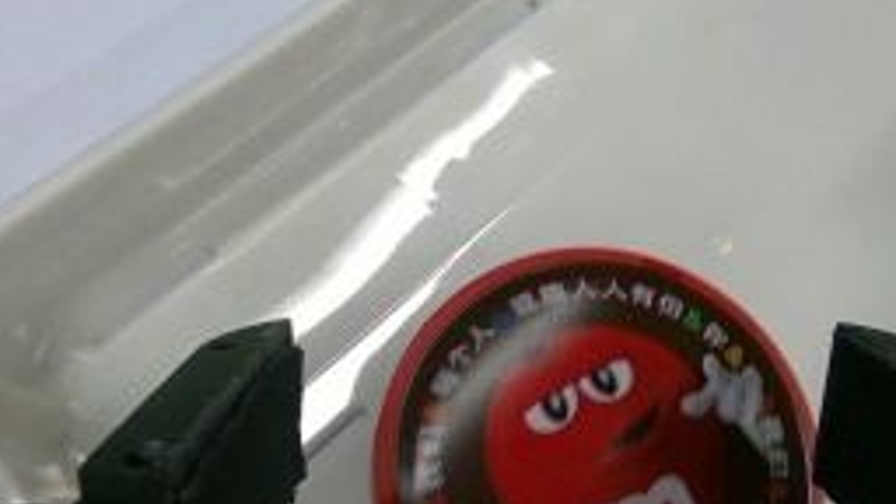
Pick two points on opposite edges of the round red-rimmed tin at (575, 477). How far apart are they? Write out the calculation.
True size ≈ 5.6 cm
Opposite edges: (376, 477), (810, 477)
Apparent size = 810 − 376 = 434 px
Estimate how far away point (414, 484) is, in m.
0.103
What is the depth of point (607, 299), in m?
0.113
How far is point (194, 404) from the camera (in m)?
0.077
